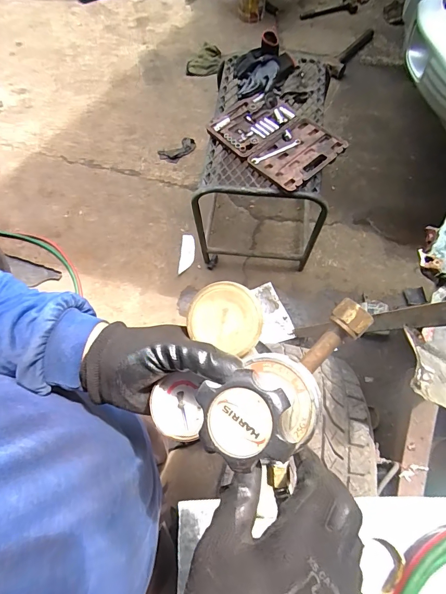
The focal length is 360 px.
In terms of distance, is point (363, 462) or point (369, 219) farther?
point (369, 219)

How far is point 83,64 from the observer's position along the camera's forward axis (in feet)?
7.400

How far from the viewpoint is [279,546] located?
213mm

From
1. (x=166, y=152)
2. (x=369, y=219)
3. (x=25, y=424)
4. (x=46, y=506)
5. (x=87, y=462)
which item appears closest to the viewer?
(x=46, y=506)

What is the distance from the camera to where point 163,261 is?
1.651 metres

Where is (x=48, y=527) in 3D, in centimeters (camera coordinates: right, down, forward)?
(-11.5, 15.1, 23.5)

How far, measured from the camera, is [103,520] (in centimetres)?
28.4

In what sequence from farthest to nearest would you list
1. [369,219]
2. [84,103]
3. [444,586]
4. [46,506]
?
1. [84,103]
2. [369,219]
3. [444,586]
4. [46,506]

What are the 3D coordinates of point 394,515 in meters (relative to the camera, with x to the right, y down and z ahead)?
(0.270, 0.344, 0.560)

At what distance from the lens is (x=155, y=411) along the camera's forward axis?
316 millimetres

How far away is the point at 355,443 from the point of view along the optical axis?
64.2 centimetres

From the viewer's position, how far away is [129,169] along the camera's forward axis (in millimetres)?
1882

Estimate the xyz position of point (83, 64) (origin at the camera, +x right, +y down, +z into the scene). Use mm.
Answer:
(-884, -1476, 2257)

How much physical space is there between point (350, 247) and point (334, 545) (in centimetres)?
151.6

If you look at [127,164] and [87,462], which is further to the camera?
[127,164]

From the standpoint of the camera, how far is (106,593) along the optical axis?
26.6cm

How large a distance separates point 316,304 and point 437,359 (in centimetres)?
88.7

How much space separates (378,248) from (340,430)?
119.2 centimetres

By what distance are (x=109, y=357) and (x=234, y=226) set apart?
4.804 ft

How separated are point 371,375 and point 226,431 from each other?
135.7cm

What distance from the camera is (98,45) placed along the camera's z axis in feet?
7.512

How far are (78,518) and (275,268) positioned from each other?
1.408 m

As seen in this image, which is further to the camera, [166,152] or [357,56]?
[357,56]
